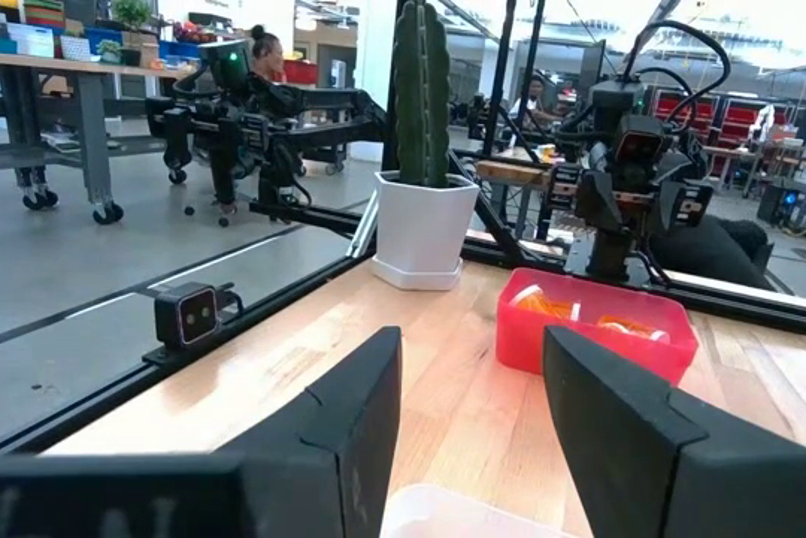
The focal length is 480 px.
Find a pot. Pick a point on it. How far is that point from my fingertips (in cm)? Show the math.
Where the fingertips would meet: pixel (482, 350), depth ≈ 10.9 cm
Pot: pixel (426, 214), depth ≈ 59.8 cm
Ahead = object depth - fingertip depth = 59.8 - 10.9 = 48.9 cm
Right of the fingertips ≈ -2.2 cm
Down from the fingertips ≈ -8.7 cm
Straight-line distance = √(ahead² + right² + down²) = √(48.9² + (-2.2)² + (-8.7)²) = 49.7 cm
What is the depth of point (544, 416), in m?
0.41
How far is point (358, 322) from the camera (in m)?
0.54
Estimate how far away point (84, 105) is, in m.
2.88
